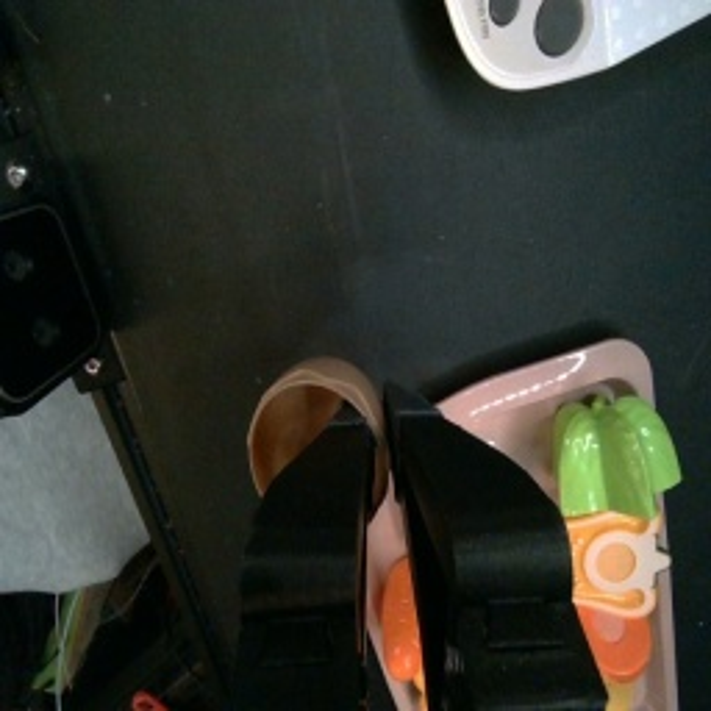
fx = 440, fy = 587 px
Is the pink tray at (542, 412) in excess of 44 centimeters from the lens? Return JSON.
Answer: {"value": false}
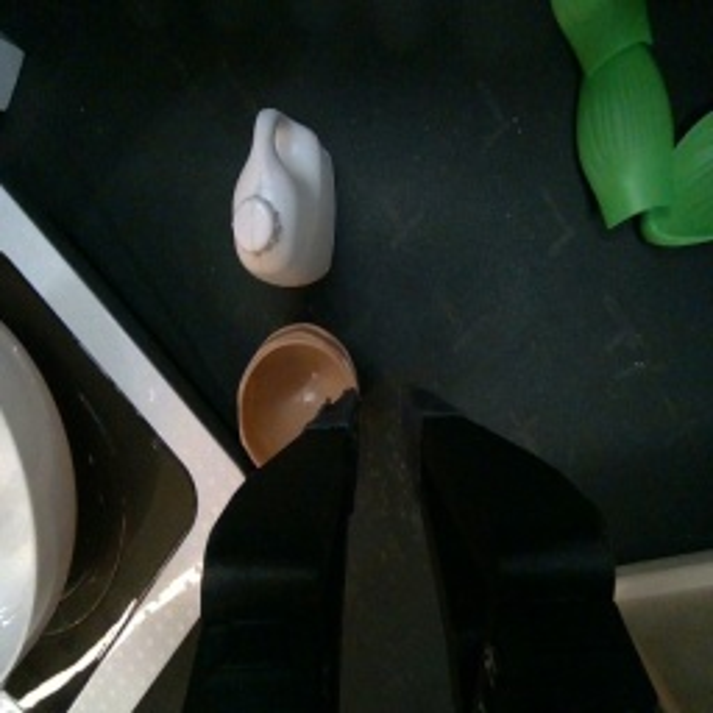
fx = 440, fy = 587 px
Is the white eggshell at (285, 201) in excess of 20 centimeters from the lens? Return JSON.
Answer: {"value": false}
